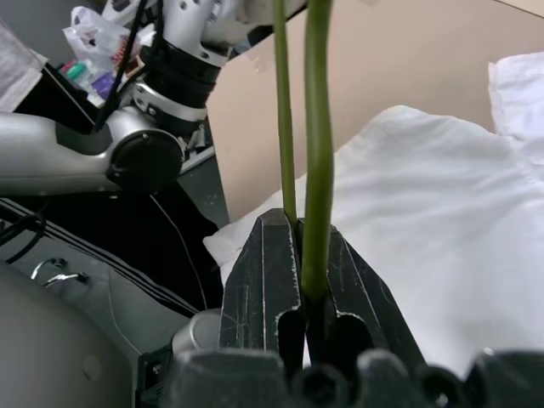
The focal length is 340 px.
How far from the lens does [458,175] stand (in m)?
0.273

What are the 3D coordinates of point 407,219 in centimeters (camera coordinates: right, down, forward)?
(11.3, 1.4, 27.2)

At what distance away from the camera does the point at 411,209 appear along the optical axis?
276 millimetres

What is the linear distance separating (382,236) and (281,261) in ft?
0.738

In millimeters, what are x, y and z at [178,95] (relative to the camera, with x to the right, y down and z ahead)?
(-79, -93, 291)

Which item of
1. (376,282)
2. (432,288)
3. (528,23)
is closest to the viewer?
(376,282)

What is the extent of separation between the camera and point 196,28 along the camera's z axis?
0.853 feet

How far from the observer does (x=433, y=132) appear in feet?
1.006

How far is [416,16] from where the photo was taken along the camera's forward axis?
1.368 ft

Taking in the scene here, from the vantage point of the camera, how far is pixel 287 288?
2.44 inches

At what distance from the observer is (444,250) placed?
0.804ft

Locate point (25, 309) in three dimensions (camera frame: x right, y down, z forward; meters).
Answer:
(-0.175, 0.077, 0.238)

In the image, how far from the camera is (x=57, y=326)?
248 millimetres

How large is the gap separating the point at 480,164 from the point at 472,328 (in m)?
0.132

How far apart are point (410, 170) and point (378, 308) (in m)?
0.262

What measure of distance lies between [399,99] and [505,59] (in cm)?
9.7

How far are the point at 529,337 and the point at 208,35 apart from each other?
0.301 meters

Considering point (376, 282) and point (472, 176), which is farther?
point (472, 176)

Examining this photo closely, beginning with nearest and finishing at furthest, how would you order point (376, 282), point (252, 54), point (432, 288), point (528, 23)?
point (376, 282) < point (432, 288) < point (528, 23) < point (252, 54)

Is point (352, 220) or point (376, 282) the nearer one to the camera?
point (376, 282)

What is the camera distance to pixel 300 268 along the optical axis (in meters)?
0.068

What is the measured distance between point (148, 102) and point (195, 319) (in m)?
0.298
